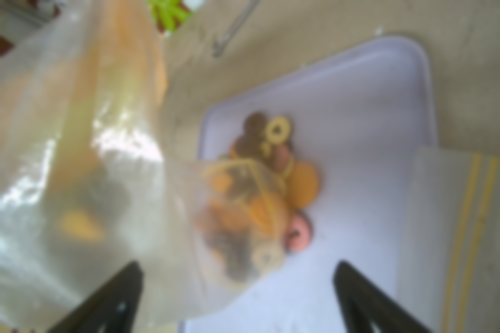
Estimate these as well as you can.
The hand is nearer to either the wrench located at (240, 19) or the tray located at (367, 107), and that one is the tray.
